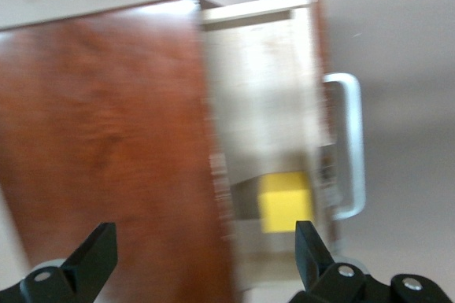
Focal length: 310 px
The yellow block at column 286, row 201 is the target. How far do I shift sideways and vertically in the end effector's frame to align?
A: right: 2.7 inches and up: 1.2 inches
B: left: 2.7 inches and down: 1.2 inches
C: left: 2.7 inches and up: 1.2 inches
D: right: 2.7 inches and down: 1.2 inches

D

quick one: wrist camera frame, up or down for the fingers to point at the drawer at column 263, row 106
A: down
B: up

B

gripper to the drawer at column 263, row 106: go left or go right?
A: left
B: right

B

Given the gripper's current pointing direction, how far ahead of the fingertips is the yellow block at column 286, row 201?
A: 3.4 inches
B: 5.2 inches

B

